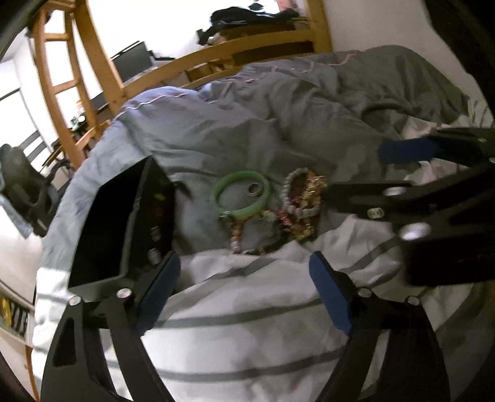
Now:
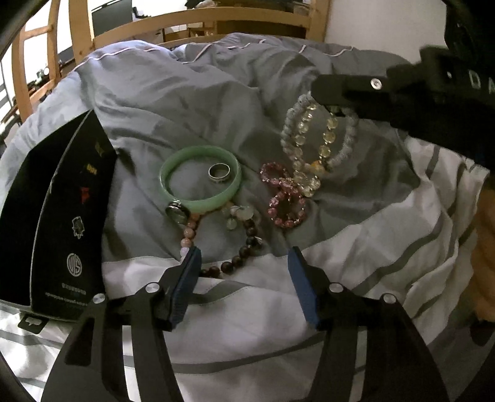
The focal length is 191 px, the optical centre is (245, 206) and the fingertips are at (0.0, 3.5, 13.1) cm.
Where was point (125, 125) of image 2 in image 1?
[177, 163]
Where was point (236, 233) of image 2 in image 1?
[270, 229]
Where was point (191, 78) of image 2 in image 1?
[222, 119]
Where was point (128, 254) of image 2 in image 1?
[193, 251]
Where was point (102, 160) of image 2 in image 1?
[165, 190]
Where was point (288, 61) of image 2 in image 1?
[295, 89]
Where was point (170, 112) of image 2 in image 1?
[211, 150]
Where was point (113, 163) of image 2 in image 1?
[173, 192]
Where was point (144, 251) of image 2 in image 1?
[205, 247]
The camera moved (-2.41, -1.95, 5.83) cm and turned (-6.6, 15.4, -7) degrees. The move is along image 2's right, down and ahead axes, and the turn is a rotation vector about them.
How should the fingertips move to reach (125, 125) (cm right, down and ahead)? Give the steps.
Same point in image 1: (177, 163)
Lens distortion: too large to triangulate
Depth ≈ 17.3 cm
Right of the camera ≈ -13.7 cm
Down from the camera ≈ -9.2 cm
Offset = (right, down, depth) - fingertips = (-13.7, -9.2, 17.3) - (0.0, 3.5, 13.1) = (-13.7, -12.7, 4.2) cm
Between the fingers? no
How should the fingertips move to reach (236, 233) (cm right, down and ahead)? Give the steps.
Same point in image 1: (270, 229)
Lens distortion: small
Corrected for the turn = (270, 229) rotated by (6.6, -15.4, 7) degrees = (217, 207)
Shift in y = 207 - 233 = -26 px
Pixels from centre = 207 - 206 = 1 px
Depth = (focal length * move down - pixels from centre * move ahead) / shift = (191 * (-1.95) - 1 * 5.83) / (-26) = (-372.45 - 5.83) / (-26) = -378.28 / (-26) = 14.5 cm
Right of the camera = (x - centre x) * depth / focal length = (236 - 245) * 14.5 / 191 = -0.7 cm
Down from the camera = (y - centre y) * depth / focal length = (233 - 206) * 14.5 / 191 = 2.0 cm
Offset = (right, down, depth) - fingertips = (-0.7, 2.0, 14.5) - (0.0, 3.5, 13.1) = (-0.7, -1.5, 1.4) cm
Between the fingers? no
